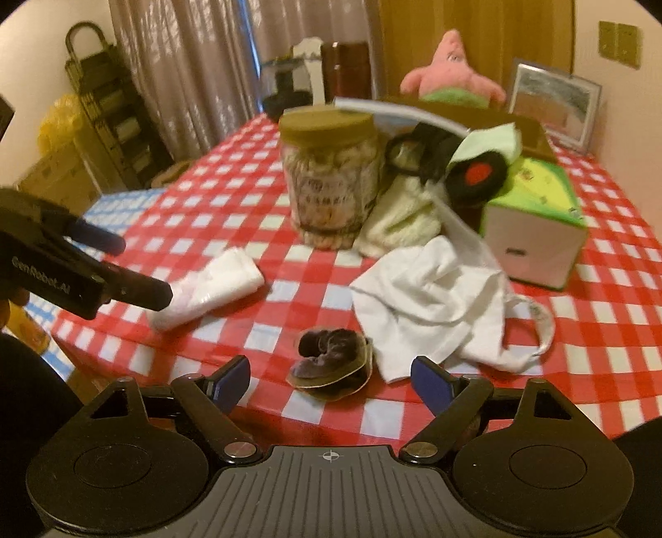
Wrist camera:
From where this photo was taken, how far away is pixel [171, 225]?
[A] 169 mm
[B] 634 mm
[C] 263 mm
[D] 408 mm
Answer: D
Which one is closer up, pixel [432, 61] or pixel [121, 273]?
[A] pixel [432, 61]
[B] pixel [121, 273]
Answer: B
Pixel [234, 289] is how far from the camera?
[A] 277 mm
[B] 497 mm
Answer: A
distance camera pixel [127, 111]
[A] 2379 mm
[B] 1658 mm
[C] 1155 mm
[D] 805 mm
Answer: B
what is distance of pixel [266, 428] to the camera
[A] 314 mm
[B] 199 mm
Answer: B
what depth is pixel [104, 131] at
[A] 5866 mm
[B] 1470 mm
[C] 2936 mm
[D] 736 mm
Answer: B
